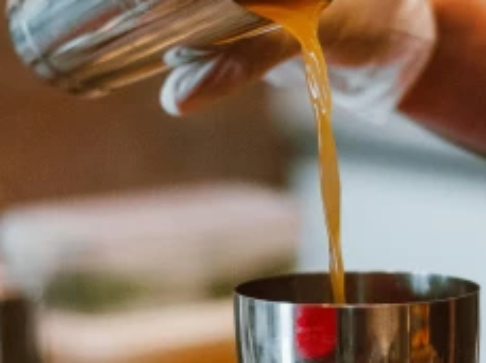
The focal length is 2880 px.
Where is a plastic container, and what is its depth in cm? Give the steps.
Position in the image: (149, 245)
Edge pixels: (1, 260), (298, 232)
Span in pixels = √((298 − 1)² + (260 − 232)²) = 298 px
Physical span ≈ 15.8 cm
Depth = focal length × physical span ÷ span in pixels = 2880 × 15.8 ÷ 298 = 152.7 cm
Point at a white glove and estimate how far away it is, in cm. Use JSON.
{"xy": [349, 24], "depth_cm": 119.0}
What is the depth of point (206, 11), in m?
0.997
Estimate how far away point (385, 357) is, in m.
0.934
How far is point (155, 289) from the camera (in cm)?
146.7
